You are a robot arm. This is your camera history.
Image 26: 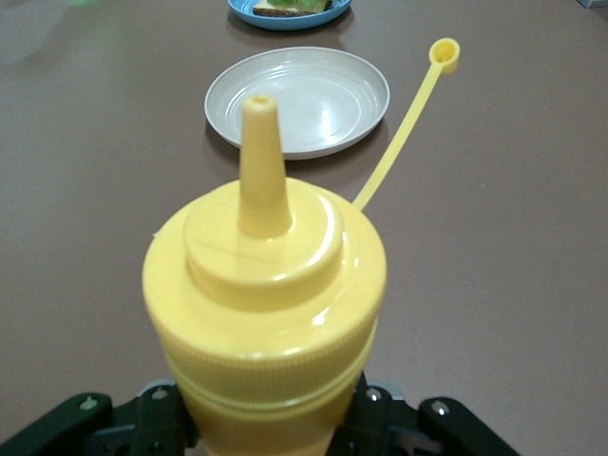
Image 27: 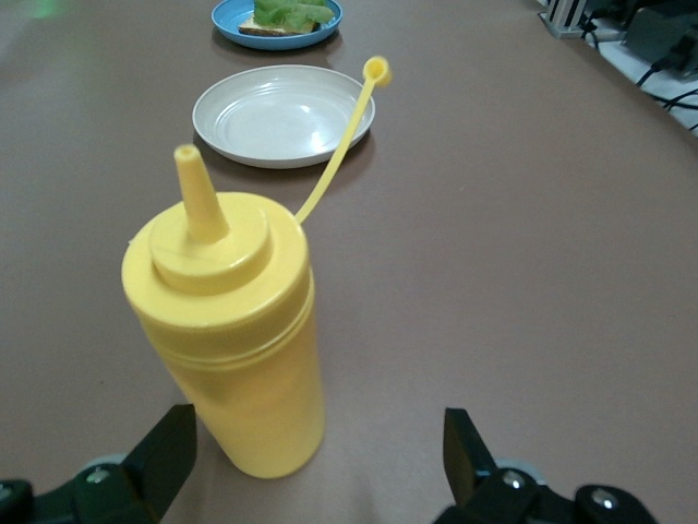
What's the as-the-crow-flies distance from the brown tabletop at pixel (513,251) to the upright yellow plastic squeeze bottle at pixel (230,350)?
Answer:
Roughly 0.293 m in a straight line.
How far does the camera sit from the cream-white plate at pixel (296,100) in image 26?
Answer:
Approximately 0.420 m.
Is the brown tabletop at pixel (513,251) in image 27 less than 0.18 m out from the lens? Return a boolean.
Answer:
false
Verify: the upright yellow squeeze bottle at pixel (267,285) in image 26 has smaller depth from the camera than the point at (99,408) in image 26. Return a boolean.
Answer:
true
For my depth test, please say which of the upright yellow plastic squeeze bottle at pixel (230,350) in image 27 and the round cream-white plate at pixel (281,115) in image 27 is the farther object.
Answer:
I'd go with the round cream-white plate.
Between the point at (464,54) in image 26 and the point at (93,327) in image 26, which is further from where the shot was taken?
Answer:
The point at (464,54) in image 26 lies farther out.
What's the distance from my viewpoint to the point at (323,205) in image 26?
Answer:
Maybe 0.089 m.
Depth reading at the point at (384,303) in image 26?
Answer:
Approximately 0.268 m.
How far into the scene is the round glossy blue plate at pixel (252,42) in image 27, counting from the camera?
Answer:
About 0.588 m.
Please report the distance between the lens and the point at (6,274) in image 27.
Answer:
Estimated at 0.337 m.
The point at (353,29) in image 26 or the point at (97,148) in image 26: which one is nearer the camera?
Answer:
The point at (97,148) in image 26 is closer to the camera.
